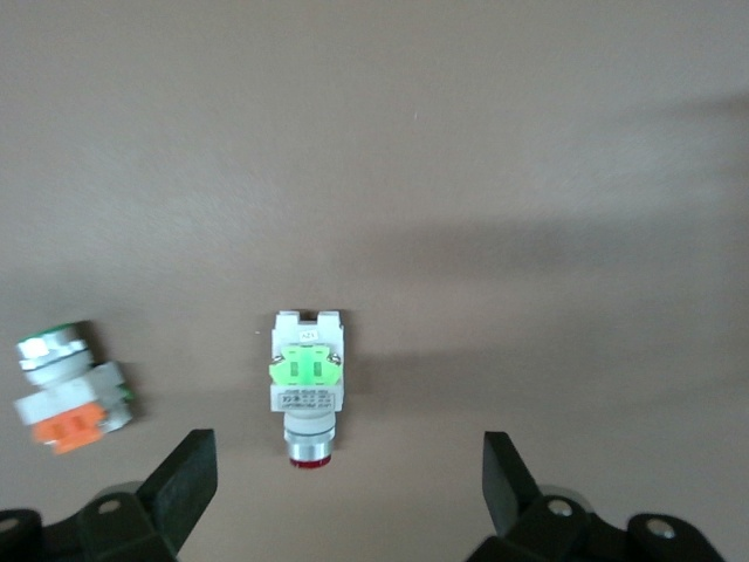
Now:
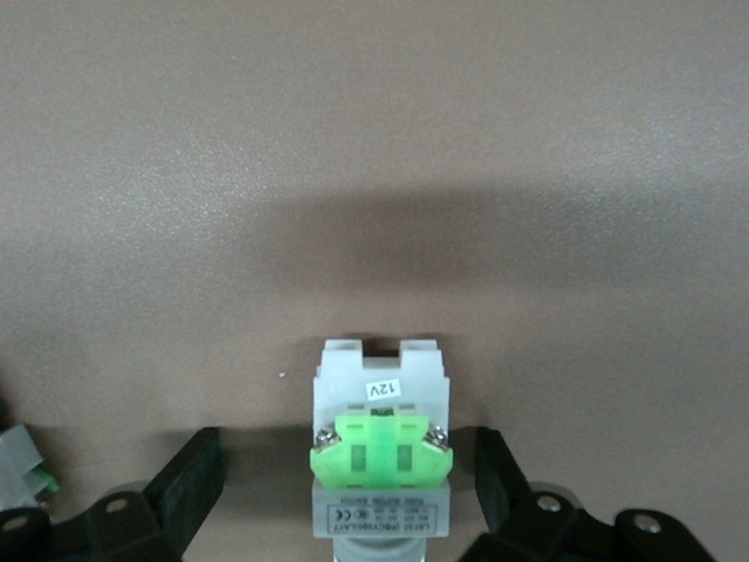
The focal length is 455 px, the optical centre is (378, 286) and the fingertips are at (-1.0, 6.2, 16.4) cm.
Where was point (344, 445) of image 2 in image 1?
[287, 362]
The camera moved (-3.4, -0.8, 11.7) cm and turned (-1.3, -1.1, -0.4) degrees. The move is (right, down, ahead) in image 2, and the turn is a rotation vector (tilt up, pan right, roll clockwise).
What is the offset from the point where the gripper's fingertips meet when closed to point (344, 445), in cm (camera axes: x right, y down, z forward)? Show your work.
Same point in image 1: (287, 362)
Lens distortion: small
With the camera's turn undone = (287, 362) rotated by (1.3, 1.1, 0.4) degrees = (296, 351)
Shift in y = 351 − 445 = -94 px
Pixels from centre = 351 − 286 = 65 px
Depth = (focal length × move down − pixels from centre × move ahead) / shift = (455 × (-0.8) − 65 × 11.7) / (-94) = (-364 − 760.5) / (-94) = -1124.5 / (-94) = 12.0 cm
Right of the camera = (x − centre x) × depth / focal length = (344 − 378) × 12.0 / 455 = -0.9 cm
Down from the camera = (y − centre y) × depth / focal length = (445 − 286) × 12.0 / 455 = 4.2 cm
From the fingertips = (right, down, depth) − fingertips = (-0.9, 4.2, 12.0) − (-1.0, 6.2, 16.4) = (0.1, -2.0, -4.4) cm
Is that point where the fingertips would close? no
